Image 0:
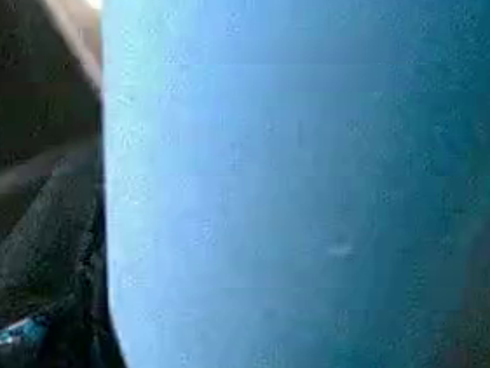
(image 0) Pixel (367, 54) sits 4.5 cm from the camera.
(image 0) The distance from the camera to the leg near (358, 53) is 4.5 cm.
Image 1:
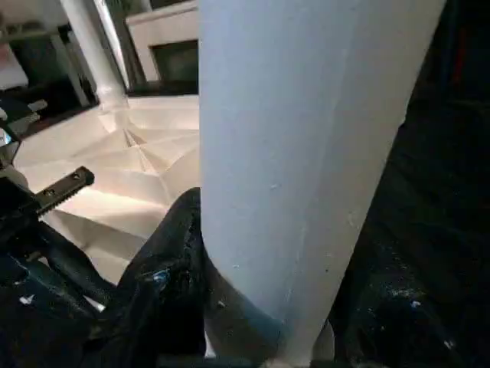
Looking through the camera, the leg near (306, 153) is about 5.0 cm away.
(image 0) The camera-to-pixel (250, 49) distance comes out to 4.7 cm.
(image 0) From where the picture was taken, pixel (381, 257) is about 5.4 cm away.
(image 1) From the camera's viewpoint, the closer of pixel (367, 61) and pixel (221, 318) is pixel (367, 61).
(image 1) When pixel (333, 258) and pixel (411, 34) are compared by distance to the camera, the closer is pixel (411, 34).
